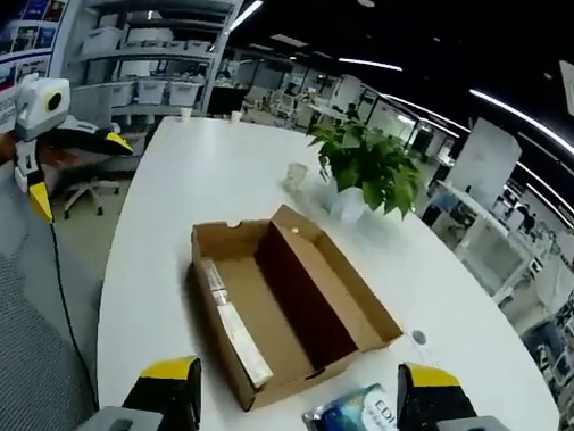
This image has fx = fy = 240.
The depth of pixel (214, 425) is 20 cm.
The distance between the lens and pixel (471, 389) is 31 cm.
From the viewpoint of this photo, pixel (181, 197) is 60 cm away.
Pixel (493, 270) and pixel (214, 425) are 185 cm apart.
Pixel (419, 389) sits 6 cm from the camera.
